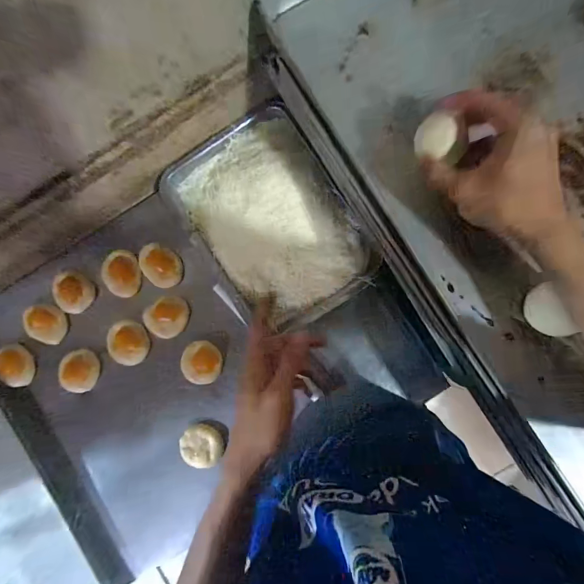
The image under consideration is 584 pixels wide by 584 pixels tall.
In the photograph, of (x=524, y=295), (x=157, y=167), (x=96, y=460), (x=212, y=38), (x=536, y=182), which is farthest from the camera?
(x=96, y=460)

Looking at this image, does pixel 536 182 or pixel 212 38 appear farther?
pixel 212 38

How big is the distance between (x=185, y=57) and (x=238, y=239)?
0.25m

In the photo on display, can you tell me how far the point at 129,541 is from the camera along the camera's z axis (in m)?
0.60

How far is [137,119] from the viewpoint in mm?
461

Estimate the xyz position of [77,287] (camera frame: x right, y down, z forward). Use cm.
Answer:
(-37.9, -0.7, 61.4)

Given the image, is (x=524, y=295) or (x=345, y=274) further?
(x=345, y=274)

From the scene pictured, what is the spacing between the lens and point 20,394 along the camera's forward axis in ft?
1.98

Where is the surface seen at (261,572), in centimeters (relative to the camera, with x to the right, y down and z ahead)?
(-2.7, 24.5, 30.0)

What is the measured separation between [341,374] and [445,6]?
20.68 inches

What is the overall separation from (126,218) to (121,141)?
0.18 metres

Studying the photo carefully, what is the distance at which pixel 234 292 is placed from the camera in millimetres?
568

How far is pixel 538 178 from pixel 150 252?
0.55m

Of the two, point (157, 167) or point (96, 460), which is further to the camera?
point (96, 460)

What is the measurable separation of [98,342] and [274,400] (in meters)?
0.46

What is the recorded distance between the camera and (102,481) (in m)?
0.61

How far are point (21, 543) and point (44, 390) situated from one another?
28.0 cm

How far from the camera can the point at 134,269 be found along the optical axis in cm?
60.6

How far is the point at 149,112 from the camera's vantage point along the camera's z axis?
1.521 feet

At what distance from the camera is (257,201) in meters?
0.55

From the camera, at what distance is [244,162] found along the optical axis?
1.824 feet

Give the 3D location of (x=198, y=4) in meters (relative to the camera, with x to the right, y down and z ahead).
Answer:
(-0.110, -0.338, 0.410)

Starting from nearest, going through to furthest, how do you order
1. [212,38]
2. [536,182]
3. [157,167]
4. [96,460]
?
[536,182] → [212,38] → [157,167] → [96,460]
